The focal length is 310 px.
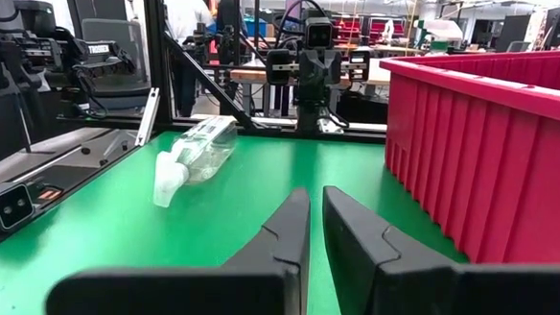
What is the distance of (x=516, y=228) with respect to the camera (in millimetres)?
287

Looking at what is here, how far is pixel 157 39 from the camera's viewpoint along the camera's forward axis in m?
0.718

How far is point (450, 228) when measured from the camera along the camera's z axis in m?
0.406

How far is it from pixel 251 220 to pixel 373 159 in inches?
14.27

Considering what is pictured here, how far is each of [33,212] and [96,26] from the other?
327.7 cm

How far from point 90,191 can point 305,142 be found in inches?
18.71

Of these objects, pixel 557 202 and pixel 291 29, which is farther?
pixel 291 29

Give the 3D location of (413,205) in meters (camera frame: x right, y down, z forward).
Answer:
(0.215, 0.078, 0.497)

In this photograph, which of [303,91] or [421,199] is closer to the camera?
[421,199]

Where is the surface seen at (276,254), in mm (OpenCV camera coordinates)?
(-1, 19, 61)

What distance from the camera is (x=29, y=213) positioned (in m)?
0.409

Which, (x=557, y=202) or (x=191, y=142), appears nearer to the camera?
(x=557, y=202)

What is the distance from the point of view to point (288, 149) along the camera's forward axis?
72.9cm

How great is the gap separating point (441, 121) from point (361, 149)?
1.129 ft

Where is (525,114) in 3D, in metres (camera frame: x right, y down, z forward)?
(0.216, -0.037, 0.269)

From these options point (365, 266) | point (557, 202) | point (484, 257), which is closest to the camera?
point (365, 266)

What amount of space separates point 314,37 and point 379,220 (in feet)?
1.908

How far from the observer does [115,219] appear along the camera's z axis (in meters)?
0.416

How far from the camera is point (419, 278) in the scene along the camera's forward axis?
47 mm

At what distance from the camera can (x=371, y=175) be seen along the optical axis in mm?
610

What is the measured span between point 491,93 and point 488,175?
0.088m

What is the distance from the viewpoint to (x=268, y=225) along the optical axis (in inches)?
2.86

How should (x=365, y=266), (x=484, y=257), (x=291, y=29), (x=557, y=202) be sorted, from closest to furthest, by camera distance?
(x=365, y=266) < (x=557, y=202) < (x=484, y=257) < (x=291, y=29)
